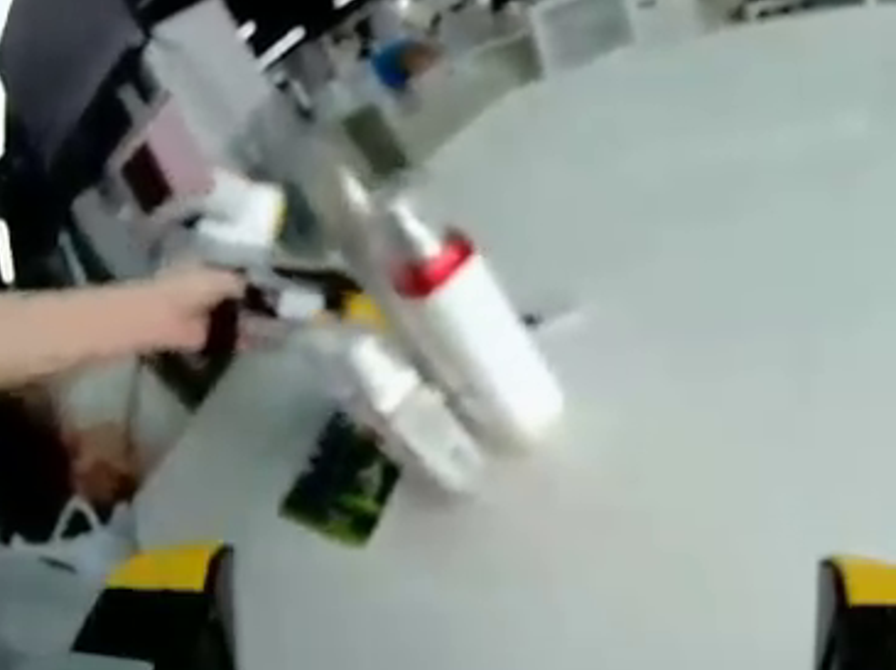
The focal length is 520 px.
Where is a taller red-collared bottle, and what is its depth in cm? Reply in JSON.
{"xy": [470, 332], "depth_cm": 24.5}
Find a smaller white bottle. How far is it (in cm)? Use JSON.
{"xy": [416, 423], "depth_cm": 24.9}
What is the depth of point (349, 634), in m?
0.240
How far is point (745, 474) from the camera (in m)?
0.220
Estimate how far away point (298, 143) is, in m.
3.434
